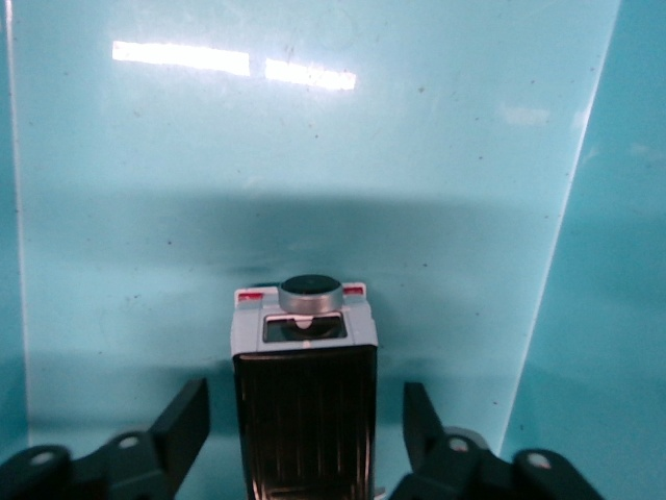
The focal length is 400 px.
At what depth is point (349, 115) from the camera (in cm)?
15.3

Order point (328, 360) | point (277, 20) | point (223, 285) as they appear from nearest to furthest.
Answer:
point (328, 360)
point (277, 20)
point (223, 285)

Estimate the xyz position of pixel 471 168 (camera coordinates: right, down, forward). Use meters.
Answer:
(0.055, -0.034, 0.163)

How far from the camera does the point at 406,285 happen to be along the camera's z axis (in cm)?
17.3

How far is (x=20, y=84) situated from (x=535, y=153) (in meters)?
0.194

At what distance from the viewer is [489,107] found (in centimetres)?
15.8

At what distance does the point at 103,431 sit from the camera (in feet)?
0.569

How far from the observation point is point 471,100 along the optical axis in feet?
0.514

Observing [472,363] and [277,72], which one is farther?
[472,363]

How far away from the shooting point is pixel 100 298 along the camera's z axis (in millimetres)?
159

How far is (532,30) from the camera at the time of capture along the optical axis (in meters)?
0.153

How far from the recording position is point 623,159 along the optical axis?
0.146 meters

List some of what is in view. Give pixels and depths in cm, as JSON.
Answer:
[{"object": "jeep", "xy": [302, 400], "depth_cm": 12.4}]

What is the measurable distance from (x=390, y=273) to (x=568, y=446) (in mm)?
97

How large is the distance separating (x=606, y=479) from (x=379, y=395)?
8.8 centimetres

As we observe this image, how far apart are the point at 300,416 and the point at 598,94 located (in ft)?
0.547

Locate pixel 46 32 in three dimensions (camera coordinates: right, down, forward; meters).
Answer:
(-0.098, -0.074, 0.135)

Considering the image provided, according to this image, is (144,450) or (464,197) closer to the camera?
(144,450)
